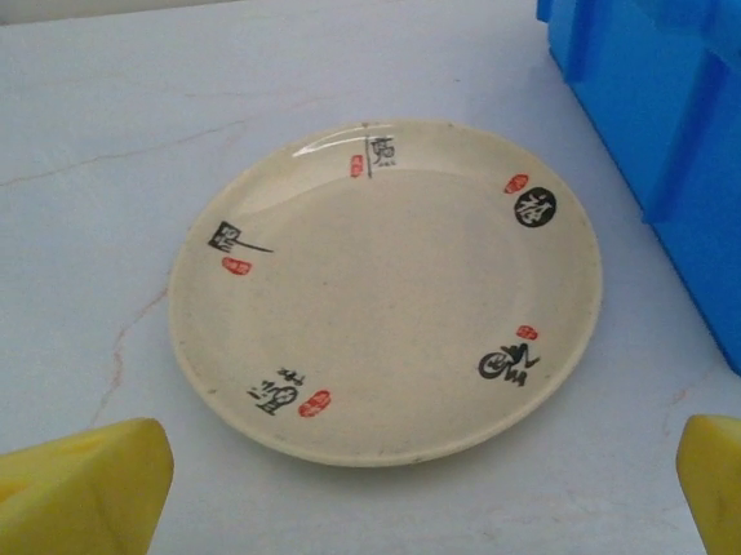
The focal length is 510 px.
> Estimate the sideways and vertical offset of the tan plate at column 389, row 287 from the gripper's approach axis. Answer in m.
0.011 m to the left, then 0.022 m down
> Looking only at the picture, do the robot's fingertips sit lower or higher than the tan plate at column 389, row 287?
lower
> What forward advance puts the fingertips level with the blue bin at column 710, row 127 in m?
0.076 m
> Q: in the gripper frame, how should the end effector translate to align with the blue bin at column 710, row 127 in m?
0.082 m to the right, then 0.043 m up
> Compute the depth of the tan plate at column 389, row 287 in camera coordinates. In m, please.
0.191 m
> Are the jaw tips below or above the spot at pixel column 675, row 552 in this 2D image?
above
